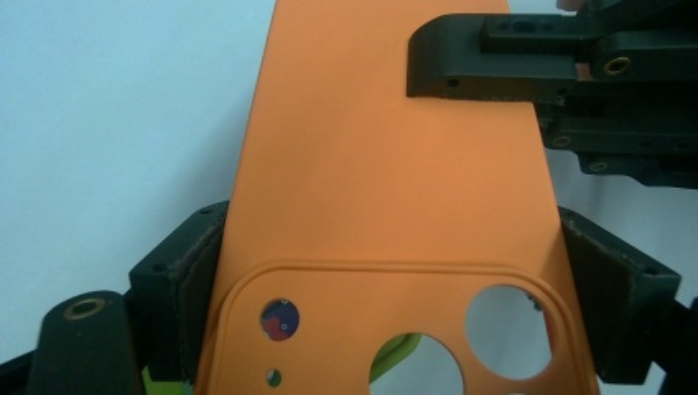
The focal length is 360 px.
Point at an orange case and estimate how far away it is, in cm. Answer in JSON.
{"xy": [394, 211], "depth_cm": 8.0}
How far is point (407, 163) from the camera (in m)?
0.09
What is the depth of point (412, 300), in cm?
7.3
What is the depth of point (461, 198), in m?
0.08
